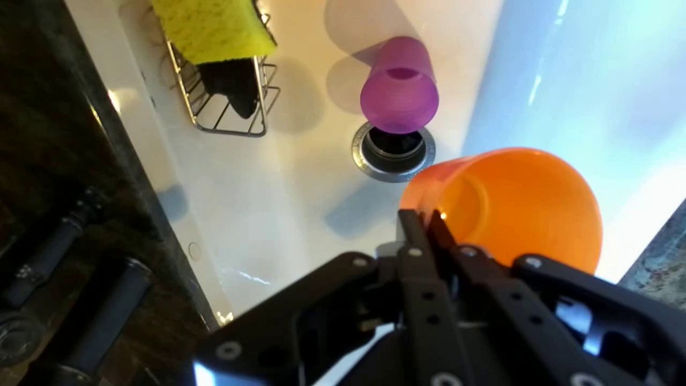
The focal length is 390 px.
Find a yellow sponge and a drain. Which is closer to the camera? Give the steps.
Yellow sponge: pixel (215, 30), depth ≈ 27.9 cm
Drain: pixel (392, 156), depth ≈ 55.6 cm
Comparison: 27.9 < 55.6
Answer: yellow sponge
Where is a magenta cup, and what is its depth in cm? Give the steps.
Location: (399, 97)
Opposite edges: (385, 130), (424, 45)
Size in the image = sqrt((424 - 385)^2 + (130 - 45)^2) = 94 px
Real size ≈ 10.0 cm
Depth = focal length * real size / size in the image = 390 * 10.0 / 94 = 41.5 cm
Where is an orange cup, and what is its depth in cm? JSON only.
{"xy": [534, 207], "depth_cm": 18.9}
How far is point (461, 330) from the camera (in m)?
0.094
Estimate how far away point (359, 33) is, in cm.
43.8
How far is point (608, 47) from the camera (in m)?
0.403
